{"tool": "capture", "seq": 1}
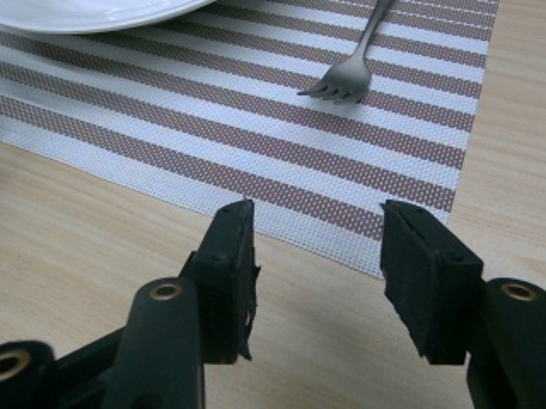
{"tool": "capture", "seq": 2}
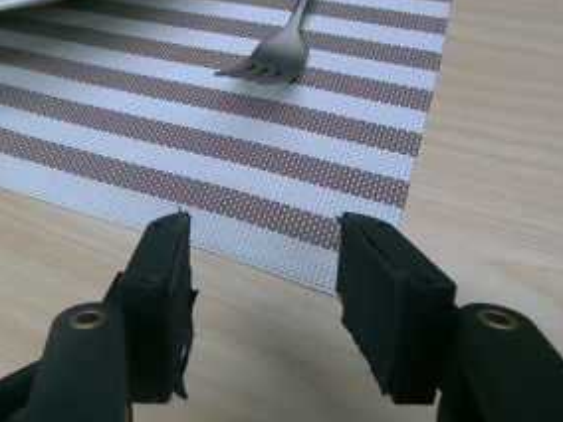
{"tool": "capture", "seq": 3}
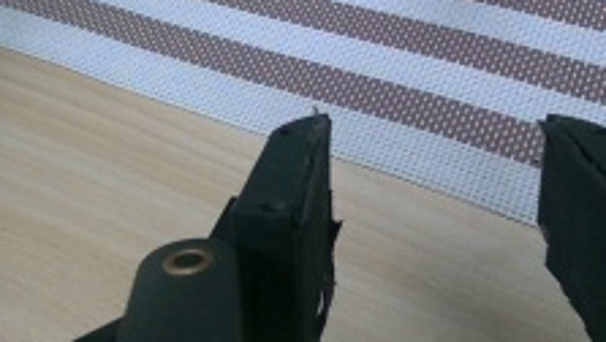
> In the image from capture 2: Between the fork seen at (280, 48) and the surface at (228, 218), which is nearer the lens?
the surface at (228, 218)
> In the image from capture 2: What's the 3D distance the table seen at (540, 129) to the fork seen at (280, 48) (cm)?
10.5cm
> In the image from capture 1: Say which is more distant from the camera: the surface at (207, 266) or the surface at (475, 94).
the surface at (475, 94)
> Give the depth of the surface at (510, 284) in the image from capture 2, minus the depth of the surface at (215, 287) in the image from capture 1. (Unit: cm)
6.9cm
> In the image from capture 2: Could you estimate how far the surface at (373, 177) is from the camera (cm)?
16.0cm
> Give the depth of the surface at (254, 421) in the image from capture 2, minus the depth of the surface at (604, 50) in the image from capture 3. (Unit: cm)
-2.8cm
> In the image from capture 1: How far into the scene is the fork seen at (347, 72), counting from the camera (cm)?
19.1cm
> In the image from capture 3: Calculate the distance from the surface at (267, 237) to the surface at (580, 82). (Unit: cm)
10.9cm
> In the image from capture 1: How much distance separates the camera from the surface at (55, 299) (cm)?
14.8cm
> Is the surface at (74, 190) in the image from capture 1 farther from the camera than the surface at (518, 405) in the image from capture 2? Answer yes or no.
yes
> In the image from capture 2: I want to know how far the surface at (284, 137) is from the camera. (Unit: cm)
16.9cm
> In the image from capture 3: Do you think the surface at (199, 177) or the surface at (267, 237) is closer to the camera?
the surface at (267, 237)
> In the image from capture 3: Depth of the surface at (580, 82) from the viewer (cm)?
14.5cm
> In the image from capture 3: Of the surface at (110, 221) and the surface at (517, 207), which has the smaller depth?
the surface at (517, 207)
